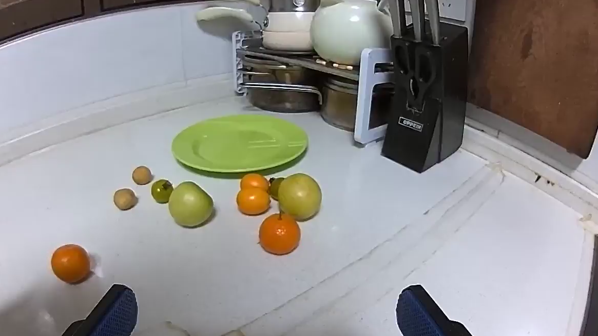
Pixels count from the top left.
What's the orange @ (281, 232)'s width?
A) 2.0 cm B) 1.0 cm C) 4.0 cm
C) 4.0 cm
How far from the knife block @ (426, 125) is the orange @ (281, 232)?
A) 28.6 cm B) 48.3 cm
A) 28.6 cm
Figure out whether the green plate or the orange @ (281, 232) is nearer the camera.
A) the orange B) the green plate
A) the orange
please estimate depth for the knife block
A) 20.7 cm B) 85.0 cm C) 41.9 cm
C) 41.9 cm
